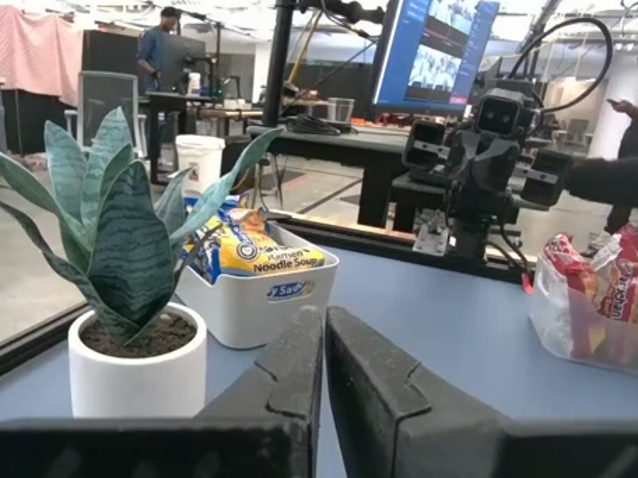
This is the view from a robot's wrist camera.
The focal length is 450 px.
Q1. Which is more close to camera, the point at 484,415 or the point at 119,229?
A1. The point at 484,415.

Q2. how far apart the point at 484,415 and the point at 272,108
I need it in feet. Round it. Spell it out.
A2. Four feet.

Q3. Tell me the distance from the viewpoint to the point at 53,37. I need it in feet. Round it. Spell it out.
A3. Sixteen feet.

